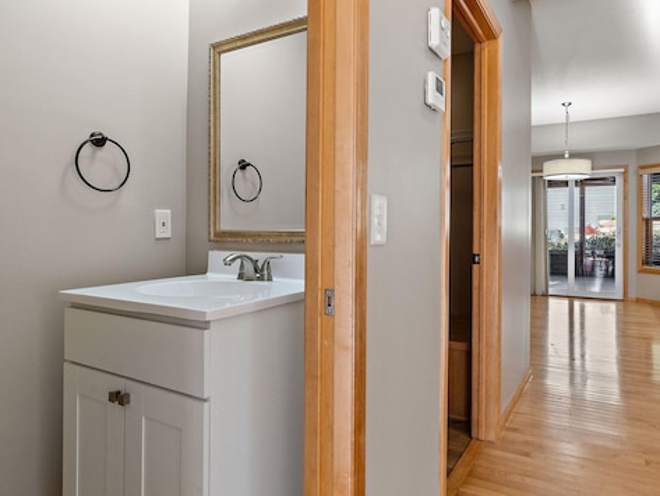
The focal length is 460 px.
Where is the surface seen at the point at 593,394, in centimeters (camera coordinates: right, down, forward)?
(172, 95, 287)

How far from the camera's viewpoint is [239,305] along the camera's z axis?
1.20 metres

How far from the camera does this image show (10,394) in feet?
5.28

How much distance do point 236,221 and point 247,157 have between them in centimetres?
27

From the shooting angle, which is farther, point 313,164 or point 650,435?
point 650,435

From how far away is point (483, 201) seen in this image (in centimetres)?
227

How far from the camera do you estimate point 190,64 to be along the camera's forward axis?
210cm

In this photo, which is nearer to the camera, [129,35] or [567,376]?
[129,35]

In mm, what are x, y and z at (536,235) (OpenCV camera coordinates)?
(3426, -209, 7320)

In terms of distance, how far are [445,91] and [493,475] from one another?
1.66 m

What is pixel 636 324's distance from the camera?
193 inches

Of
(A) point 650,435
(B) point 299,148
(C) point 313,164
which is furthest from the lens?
(A) point 650,435

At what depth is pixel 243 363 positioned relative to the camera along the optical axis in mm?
1241

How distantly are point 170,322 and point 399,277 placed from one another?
600 millimetres

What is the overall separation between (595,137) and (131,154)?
6314 mm

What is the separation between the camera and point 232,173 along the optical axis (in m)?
1.99

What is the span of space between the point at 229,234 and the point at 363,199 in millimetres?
1096

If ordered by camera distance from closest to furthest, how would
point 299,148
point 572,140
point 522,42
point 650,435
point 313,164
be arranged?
point 313,164 < point 299,148 < point 650,435 < point 522,42 < point 572,140

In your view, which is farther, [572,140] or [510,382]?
[572,140]

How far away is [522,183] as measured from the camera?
288 centimetres

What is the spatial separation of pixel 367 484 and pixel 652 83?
5.40m

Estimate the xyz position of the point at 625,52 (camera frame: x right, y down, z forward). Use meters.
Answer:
(2.65, -1.75, 3.84)

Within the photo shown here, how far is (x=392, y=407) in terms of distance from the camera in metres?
1.20
